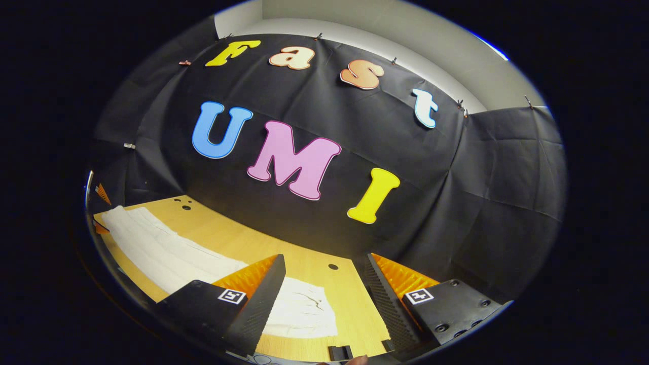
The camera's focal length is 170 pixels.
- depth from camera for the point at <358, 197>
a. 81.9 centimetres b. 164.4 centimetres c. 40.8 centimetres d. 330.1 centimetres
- a
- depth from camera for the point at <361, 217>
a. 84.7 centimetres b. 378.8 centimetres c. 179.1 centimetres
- a
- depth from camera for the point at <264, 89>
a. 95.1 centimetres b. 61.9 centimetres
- b
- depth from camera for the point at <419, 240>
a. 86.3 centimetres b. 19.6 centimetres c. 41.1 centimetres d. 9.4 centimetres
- a
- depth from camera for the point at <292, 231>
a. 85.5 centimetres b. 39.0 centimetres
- a
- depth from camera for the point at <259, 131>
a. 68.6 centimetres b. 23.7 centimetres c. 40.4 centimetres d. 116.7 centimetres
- a
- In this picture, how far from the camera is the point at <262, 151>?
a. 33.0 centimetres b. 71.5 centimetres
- b
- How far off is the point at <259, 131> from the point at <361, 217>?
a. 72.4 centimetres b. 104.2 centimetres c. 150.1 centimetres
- a
